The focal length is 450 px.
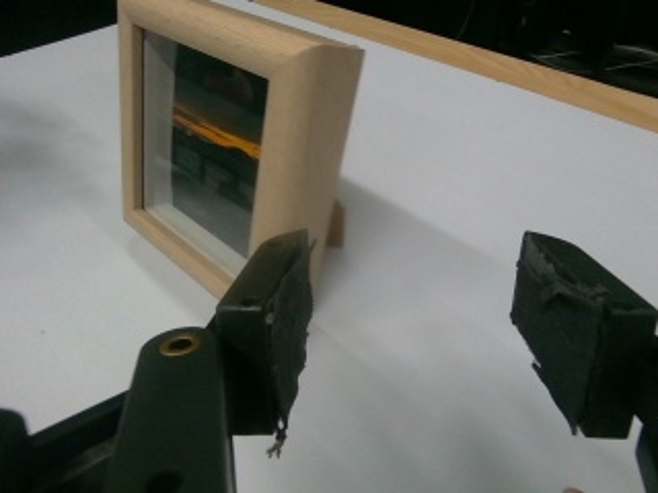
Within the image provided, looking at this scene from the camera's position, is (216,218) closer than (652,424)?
No

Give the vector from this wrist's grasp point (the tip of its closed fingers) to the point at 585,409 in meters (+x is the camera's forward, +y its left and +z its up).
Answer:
(-0.041, -0.023, -0.021)

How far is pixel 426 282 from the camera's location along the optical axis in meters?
0.219

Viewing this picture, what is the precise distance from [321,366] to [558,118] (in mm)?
259

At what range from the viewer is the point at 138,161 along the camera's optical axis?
0.756 ft

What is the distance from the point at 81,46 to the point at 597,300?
548 mm

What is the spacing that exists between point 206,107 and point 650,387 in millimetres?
187

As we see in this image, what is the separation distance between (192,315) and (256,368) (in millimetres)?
157

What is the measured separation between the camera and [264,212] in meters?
0.169

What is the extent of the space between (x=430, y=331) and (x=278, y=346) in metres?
0.139

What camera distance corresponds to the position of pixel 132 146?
22.5 centimetres

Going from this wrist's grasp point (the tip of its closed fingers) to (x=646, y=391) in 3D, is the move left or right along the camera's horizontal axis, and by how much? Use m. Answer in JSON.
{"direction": "right", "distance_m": 0.030}

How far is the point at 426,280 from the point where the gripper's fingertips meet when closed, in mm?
114

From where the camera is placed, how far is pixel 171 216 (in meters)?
0.236

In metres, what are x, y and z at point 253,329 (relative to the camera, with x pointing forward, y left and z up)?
(0.069, 0.011, -0.013)

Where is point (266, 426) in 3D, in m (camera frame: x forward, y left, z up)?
(0.074, 0.010, -0.029)

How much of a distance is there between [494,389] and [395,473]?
53mm

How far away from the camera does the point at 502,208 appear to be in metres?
0.253

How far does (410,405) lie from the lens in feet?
0.577

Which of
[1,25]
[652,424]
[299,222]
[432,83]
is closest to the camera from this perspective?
[652,424]

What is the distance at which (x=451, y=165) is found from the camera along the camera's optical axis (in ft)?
0.935

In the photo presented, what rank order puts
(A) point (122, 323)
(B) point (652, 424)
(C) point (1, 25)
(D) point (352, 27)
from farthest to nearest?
(C) point (1, 25) > (D) point (352, 27) > (A) point (122, 323) > (B) point (652, 424)

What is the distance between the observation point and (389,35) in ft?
1.625

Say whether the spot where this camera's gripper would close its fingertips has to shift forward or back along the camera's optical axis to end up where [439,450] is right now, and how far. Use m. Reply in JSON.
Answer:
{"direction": "forward", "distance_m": 0.052}

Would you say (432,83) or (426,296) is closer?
(426,296)

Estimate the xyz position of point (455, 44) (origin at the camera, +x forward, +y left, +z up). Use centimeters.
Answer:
(47.1, -13.7, 21.9)

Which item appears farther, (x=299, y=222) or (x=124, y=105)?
(x=124, y=105)
